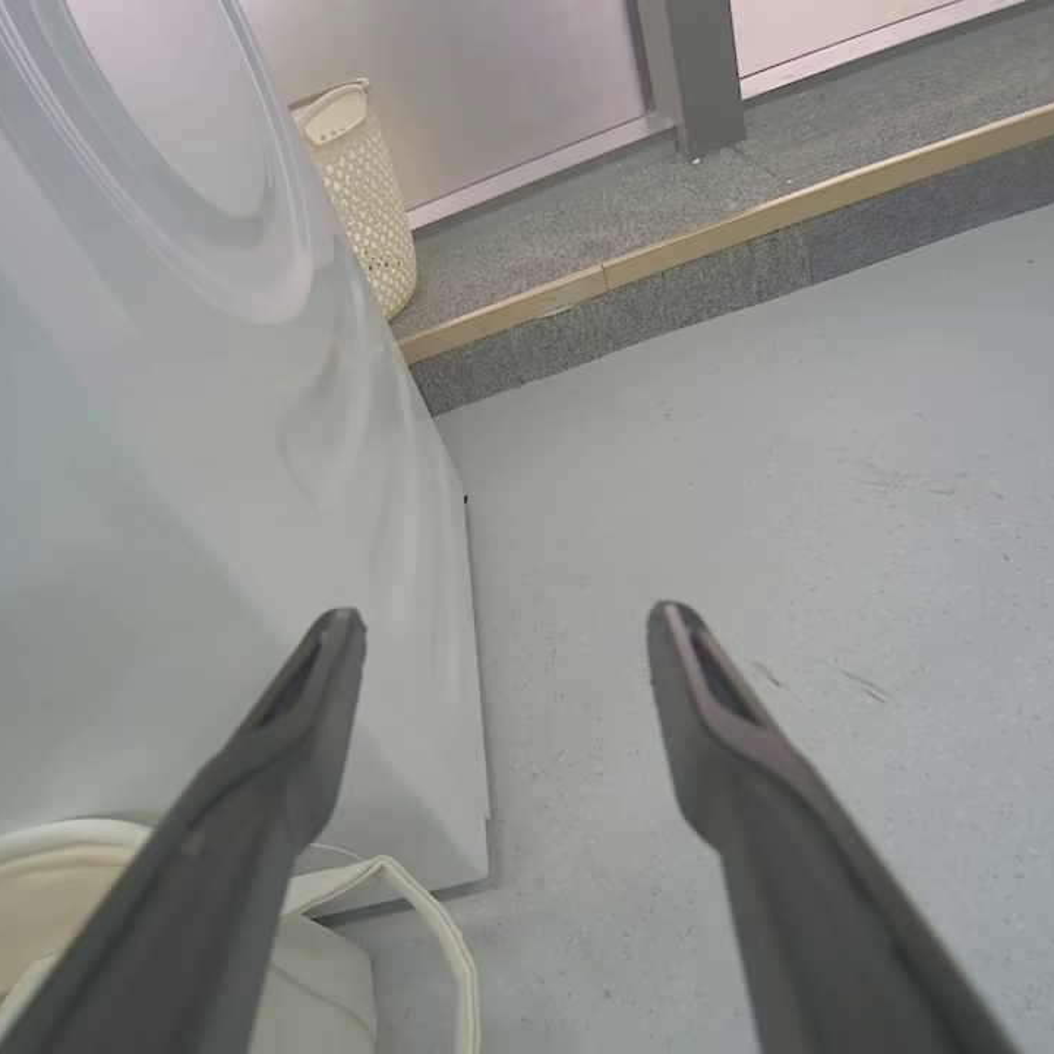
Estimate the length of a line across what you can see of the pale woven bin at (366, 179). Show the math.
Actual size ≈ 23.8 cm
Opposite edges: (327, 91), (415, 287)
Apparent size = √((415 - 327)² + (287 - 91)²) = 215 px
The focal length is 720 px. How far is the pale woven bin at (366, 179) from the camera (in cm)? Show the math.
Distance from the camera = focal length · actual size / apparent size = 720 · 23.8 / 215 = 79.7 cm
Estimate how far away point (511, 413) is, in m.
0.902
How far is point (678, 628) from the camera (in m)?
0.106
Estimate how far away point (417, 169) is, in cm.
104.1
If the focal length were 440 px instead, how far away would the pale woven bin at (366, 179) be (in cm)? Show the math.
Distance from the camera = focal length · actual size / apparent size = 440 · 23.8 / 215 = 48.7 cm
